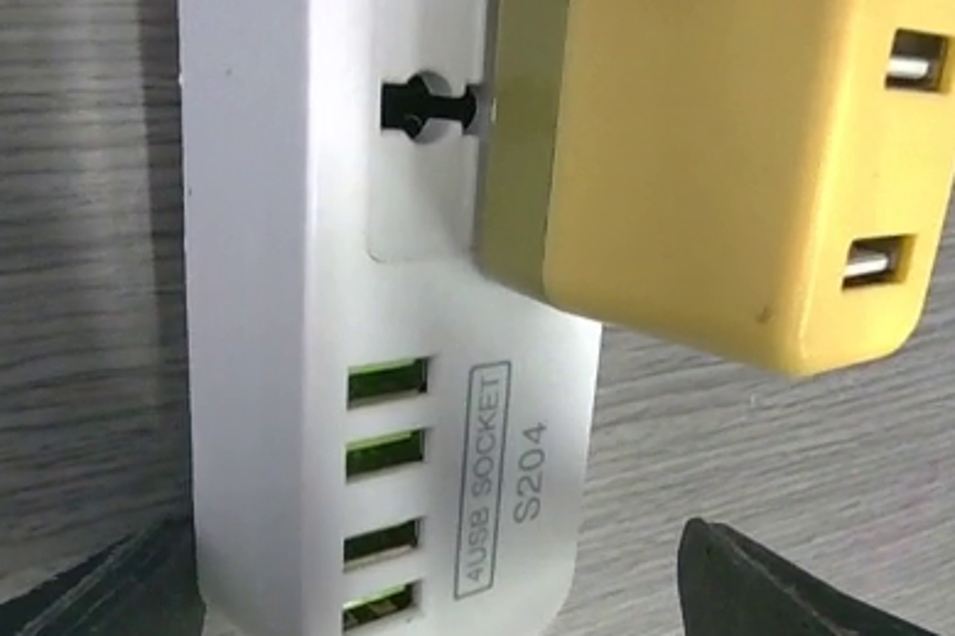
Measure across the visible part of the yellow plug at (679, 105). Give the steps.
Physical size ~ 4.7 cm
Opposite edges: (496, 62), (952, 170)
Apparent size = sqrt((952 - 496)**2 + (170 - 62)**2) = 469 px
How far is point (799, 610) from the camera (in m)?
0.103
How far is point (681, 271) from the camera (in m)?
0.094
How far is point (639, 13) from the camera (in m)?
0.091
